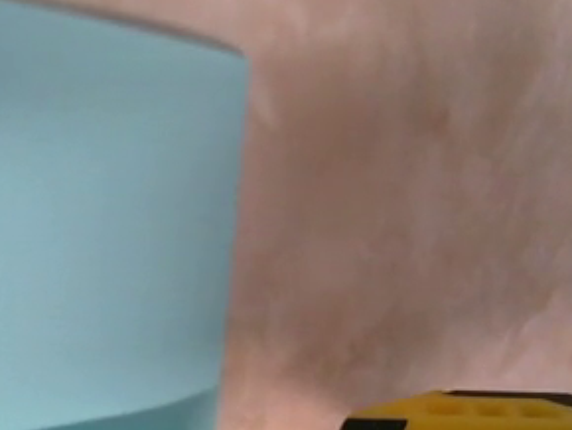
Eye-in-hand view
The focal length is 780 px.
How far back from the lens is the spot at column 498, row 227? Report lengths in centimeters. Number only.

31.4

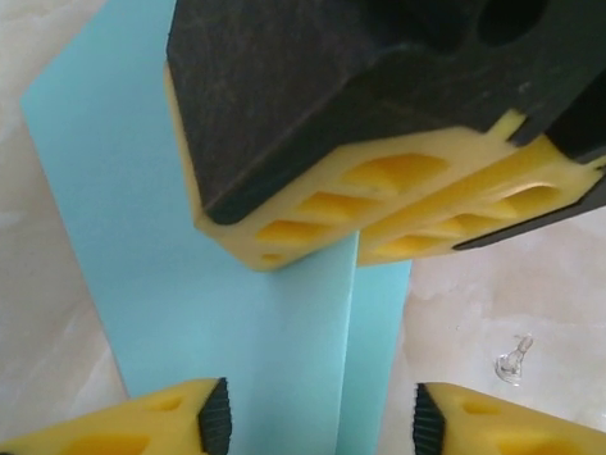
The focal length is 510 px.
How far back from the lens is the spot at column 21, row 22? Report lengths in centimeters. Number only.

18.7

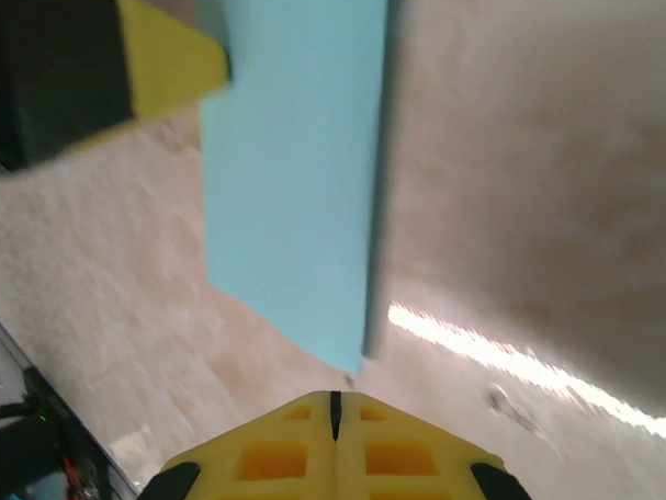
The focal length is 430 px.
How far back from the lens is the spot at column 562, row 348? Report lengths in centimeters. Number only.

10.1

